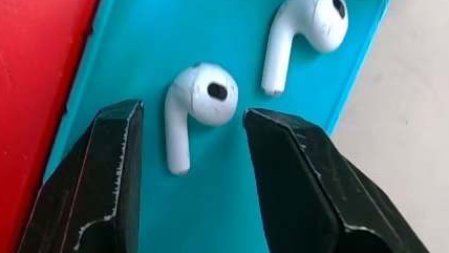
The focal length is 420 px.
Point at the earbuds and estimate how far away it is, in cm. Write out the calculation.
Location: (190, 110)
Edges: (165, 143), (226, 72)
Apparent size = √((226 − 165)² + (143 − 72)²) = 94 px
True size ≈ 2.4 cm
Depth = focal length × true size / apparent size = 420 × 2.4 / 94 = 10.7 cm
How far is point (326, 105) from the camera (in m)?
0.12
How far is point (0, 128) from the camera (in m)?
0.10
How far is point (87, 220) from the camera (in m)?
0.06
